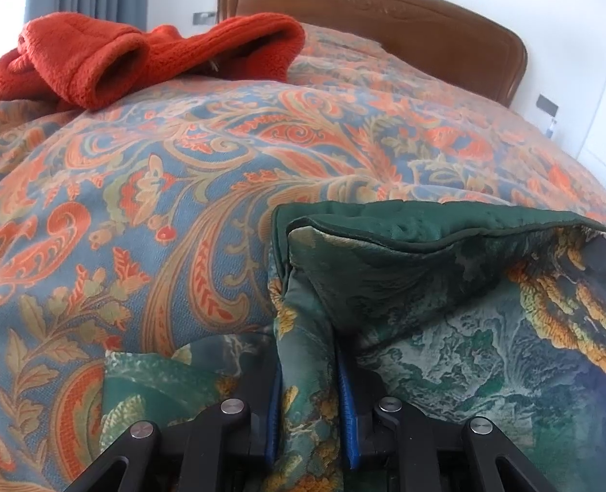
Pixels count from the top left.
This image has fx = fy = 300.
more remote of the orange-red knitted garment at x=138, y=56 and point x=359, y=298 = The orange-red knitted garment at x=138, y=56
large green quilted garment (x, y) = x=476, y=320
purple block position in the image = Purple block not visible
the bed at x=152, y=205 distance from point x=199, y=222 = 2.7 cm
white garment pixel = Not in view
